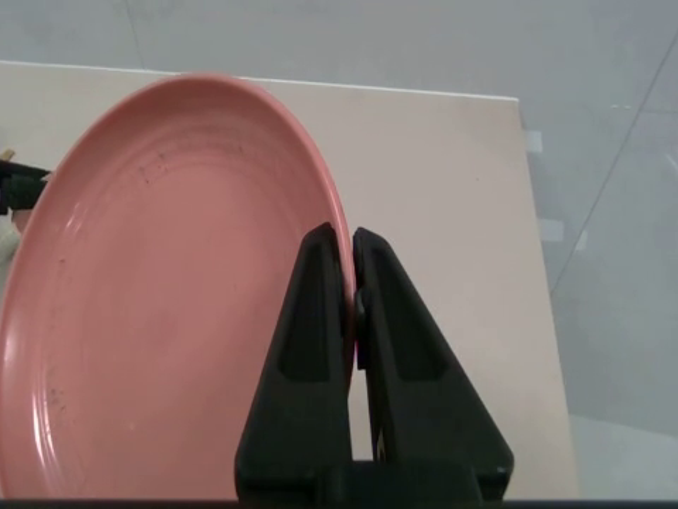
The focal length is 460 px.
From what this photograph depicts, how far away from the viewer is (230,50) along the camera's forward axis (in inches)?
28.82

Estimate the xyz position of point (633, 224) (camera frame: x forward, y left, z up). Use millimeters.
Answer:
(785, -485, 50)

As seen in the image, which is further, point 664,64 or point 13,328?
point 664,64

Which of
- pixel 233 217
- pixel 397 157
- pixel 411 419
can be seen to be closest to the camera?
pixel 411 419

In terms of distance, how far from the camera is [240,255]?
0.500 ft

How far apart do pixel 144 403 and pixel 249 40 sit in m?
0.687

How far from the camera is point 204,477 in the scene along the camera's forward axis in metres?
0.137

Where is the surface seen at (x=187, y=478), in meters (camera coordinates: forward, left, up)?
(0.140, 0.047, -0.070)

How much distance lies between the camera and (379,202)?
17.34 inches

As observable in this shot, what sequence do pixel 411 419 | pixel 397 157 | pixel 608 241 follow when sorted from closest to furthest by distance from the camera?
pixel 411 419, pixel 397 157, pixel 608 241

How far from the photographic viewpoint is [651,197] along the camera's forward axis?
0.752 meters

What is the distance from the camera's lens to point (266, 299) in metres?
0.145

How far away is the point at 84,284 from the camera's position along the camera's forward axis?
17.8cm

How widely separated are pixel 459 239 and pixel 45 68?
71.5cm

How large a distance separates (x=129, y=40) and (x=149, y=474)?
803 millimetres

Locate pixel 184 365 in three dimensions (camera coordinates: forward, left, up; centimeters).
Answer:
(15.6, 5.4, -3.8)

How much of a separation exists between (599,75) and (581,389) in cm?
78.7

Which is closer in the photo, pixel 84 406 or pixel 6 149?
pixel 84 406

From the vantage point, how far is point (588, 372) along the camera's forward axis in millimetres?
1085

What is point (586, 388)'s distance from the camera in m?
1.129

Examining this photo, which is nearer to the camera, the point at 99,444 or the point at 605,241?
the point at 99,444

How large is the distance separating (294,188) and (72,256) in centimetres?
10.4

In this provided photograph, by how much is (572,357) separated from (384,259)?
110.5 centimetres
